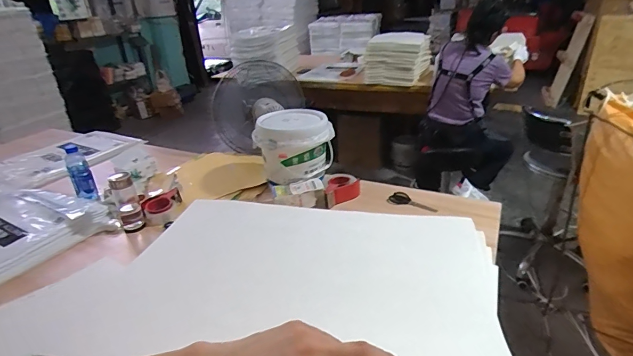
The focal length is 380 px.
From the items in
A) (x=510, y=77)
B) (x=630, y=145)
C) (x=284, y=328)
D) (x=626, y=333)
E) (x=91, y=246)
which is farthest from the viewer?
(x=510, y=77)

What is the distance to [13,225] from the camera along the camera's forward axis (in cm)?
119.5

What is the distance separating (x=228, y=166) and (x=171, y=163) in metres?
0.267

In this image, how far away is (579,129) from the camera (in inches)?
64.02

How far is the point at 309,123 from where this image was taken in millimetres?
1330

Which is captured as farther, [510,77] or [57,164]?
[510,77]

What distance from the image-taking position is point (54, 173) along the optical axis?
5.348 ft

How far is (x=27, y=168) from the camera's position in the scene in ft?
5.532

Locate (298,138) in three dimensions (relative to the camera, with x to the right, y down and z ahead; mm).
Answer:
(-61, -133, 1250)

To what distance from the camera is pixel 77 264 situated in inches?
41.85

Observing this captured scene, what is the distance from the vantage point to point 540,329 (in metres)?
1.774

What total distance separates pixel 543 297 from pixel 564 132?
0.817 metres

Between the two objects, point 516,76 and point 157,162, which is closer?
point 157,162

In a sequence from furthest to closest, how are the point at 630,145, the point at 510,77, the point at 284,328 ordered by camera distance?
the point at 510,77
the point at 630,145
the point at 284,328

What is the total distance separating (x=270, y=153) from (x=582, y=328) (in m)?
1.539

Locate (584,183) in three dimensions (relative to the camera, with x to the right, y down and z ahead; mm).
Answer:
(1084, 23, 1536)

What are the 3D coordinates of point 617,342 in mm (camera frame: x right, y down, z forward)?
(1163, 635, 1466)

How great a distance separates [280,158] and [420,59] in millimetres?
1801

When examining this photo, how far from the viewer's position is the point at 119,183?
115.2 cm

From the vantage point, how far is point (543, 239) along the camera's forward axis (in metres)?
2.038

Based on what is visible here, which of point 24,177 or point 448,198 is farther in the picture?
point 24,177

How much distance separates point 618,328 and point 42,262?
6.543 ft

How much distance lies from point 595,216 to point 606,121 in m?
0.370
